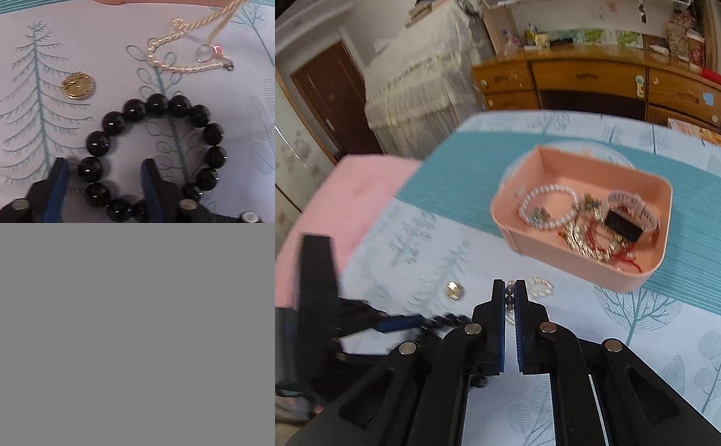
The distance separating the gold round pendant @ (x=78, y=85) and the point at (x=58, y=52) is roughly 33 mm.
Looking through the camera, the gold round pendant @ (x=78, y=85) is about 135 mm away.
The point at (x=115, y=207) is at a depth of 115 mm.
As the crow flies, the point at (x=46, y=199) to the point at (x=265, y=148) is 165 mm.
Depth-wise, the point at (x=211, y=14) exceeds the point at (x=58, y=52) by 41 mm.
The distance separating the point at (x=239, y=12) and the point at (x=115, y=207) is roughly 219 mm.
